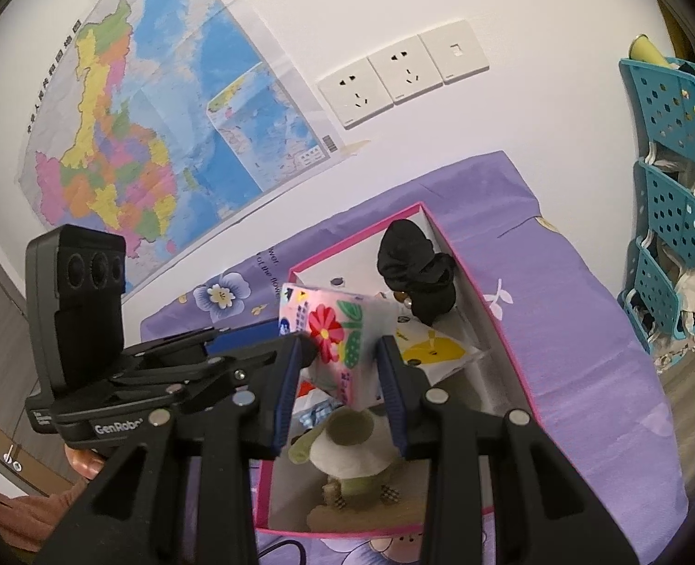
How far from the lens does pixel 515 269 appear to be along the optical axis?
0.912 feet

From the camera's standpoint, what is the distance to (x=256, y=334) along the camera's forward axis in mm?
170

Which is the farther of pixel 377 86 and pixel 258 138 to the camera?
pixel 258 138

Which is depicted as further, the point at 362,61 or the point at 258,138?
the point at 258,138

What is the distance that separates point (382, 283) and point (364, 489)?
247 millimetres

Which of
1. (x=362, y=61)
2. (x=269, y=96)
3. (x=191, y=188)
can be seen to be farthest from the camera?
(x=191, y=188)

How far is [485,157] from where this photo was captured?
382mm

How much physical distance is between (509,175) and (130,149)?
69.3 centimetres

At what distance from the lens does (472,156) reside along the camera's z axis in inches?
15.43

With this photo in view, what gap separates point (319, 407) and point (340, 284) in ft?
0.593

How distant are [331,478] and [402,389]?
16.6cm

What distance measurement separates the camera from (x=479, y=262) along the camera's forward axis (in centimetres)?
31.6

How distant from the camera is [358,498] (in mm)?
158

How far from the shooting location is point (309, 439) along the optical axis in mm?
174

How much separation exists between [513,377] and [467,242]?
0.247 m

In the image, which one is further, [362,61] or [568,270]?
[362,61]

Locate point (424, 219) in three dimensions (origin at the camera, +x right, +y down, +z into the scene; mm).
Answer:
(87, -70, 305)

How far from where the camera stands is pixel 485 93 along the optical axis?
0.323 m

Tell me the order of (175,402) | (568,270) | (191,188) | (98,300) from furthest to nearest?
(191,188), (568,270), (98,300), (175,402)

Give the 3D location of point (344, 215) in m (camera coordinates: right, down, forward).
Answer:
(-0.006, -0.112, 0.467)

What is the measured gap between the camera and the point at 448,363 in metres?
0.203

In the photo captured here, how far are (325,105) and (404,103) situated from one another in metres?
0.118

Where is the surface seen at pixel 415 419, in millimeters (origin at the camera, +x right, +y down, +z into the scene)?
(20, 39, 73)
